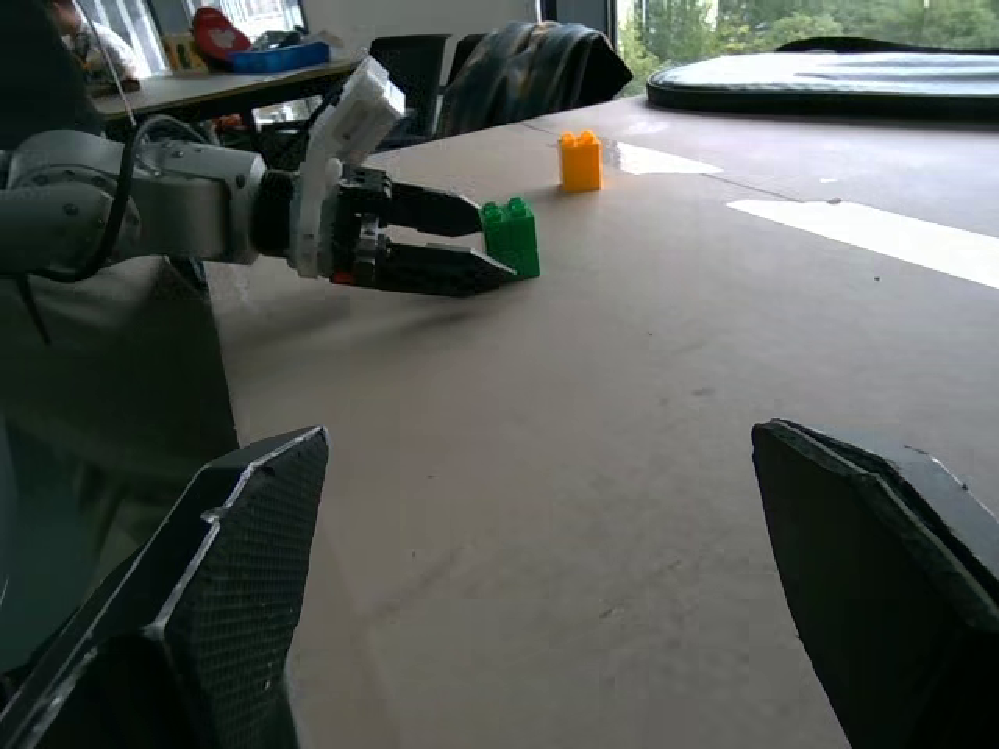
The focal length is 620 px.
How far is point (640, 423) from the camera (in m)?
0.247
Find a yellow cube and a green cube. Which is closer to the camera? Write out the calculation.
Yellow cube: pixel (578, 161), depth ≈ 49.9 cm
Green cube: pixel (512, 236), depth ≈ 36.1 cm
Comparison: 36.1 < 49.9
Closer: green cube
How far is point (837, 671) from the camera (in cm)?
7.6
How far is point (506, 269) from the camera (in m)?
0.363
